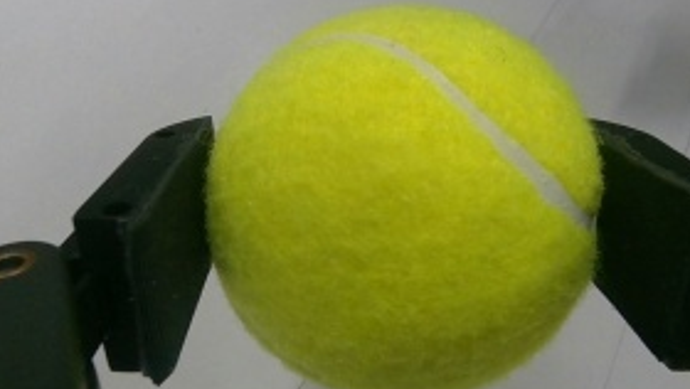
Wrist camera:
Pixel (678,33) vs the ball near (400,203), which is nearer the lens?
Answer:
ball near (400,203)
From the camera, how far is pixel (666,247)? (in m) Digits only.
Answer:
0.082
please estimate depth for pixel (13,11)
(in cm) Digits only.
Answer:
25.5
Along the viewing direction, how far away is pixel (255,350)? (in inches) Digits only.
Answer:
7.2
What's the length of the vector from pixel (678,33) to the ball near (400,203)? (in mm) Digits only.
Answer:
315
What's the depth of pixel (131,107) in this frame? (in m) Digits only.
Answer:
0.233
